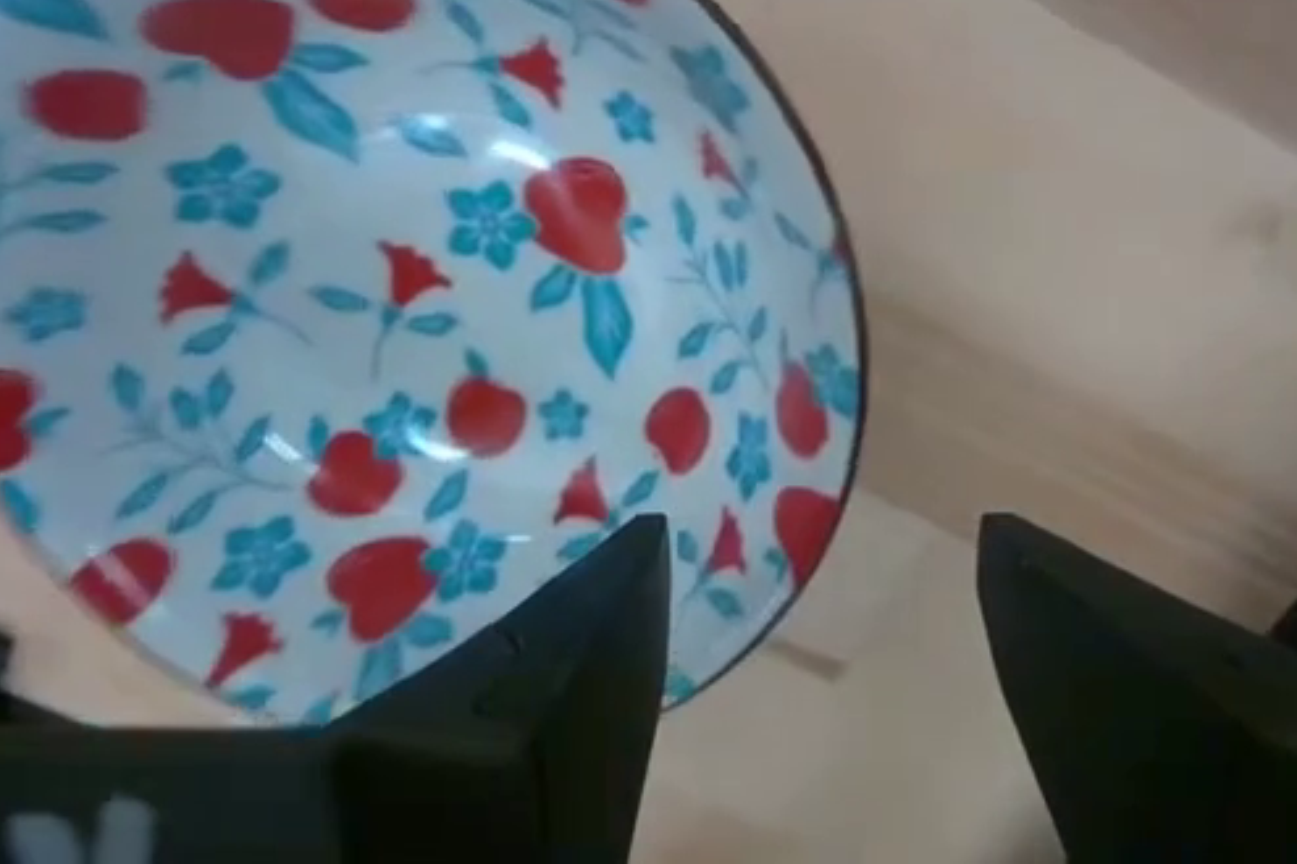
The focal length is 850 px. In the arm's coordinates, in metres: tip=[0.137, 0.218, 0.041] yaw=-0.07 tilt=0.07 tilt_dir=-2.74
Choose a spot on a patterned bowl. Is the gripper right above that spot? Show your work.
Patterned bowl: pixel (376, 211)
Going straight down, the gripper lands at: (826, 540)
Gap right in the picture ≈ -0.074 m
Gap up in the picture ≈ 0.033 m
Picture right, in the arm's axes = (cos(yaw), sin(yaw)) = (cos(-0.07), sin(-0.07)) = (0.998, -0.070)
Picture up, in the arm's axes = (-sin(yaw), cos(yaw)) = (0.070, 0.998)
Move = gap right * picture right + gap up * picture up = -0.074 * (0.998, -0.070) + 0.033 * (0.070, 0.998) = (-0.072, 0.038) m
Goal = tip + move = (0.137, 0.218) + (-0.072, 0.038) = (0.065, 0.256) m
Length of the move = sqrt((-0.072)^2 + 0.038^2) = 0.081 m
Lined up (within 0.02 m)? 0.081 >= 0.02, so no
